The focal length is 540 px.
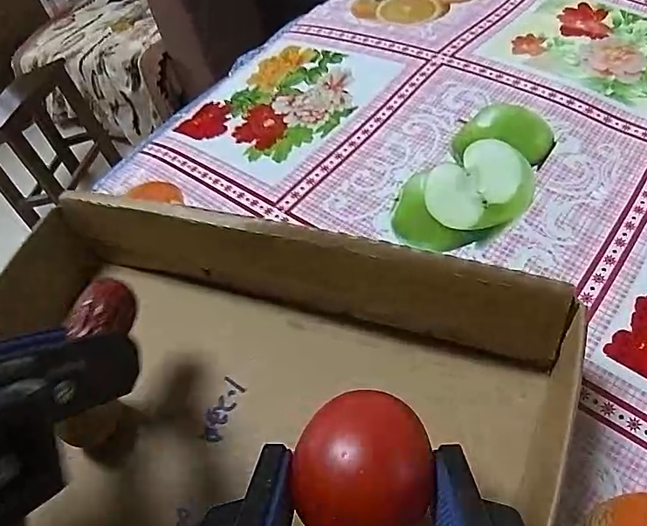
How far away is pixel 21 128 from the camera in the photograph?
4.570 feet

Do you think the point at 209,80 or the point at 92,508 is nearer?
the point at 92,508

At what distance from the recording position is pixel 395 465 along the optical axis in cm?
10.1

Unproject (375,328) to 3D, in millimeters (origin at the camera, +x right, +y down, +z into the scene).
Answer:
(17, 21, 172)

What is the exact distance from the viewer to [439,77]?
0.831 feet

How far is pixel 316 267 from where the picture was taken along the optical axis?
162mm

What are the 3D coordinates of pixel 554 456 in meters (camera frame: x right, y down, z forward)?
(0.052, 0.043, 0.108)

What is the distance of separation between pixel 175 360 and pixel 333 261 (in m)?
0.071

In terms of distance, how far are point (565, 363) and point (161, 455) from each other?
0.411 feet

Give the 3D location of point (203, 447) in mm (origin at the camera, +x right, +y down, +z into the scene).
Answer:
(-38, 57, 160)

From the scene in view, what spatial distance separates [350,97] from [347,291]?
137mm

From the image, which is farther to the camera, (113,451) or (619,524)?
(113,451)

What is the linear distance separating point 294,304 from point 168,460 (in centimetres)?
6.7

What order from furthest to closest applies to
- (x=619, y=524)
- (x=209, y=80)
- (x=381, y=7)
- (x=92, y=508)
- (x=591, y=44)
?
(x=209, y=80), (x=381, y=7), (x=591, y=44), (x=92, y=508), (x=619, y=524)

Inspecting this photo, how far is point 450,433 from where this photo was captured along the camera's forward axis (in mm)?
145

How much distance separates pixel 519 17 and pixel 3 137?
60.32 inches

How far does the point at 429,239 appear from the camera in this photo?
7.72 inches

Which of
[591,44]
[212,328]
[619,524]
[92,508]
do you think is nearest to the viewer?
[619,524]

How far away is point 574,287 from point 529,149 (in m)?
0.101

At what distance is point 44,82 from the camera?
4.880 ft

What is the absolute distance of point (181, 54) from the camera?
1.294 meters

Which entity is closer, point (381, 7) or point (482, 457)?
point (482, 457)

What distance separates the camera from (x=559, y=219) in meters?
0.184
